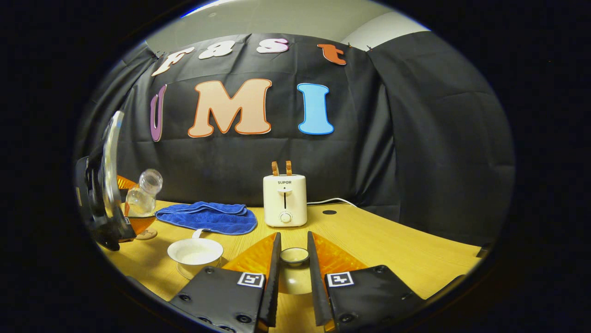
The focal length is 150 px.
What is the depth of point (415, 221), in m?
0.506
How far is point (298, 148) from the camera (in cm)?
69.7
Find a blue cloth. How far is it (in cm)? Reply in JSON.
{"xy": [228, 218], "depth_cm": 45.9}
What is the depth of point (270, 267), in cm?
7.5
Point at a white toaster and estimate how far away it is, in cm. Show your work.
Pixel: (284, 188)
Opposite edges: (263, 201), (306, 200)
Apparent span = √((306 - 263)² + (201 - 200)²) = 43 px
True span ≈ 13.7 cm
Distance from the camera = focal length · true span / apparent span = 150 · 13.7 / 43 = 47.8 cm
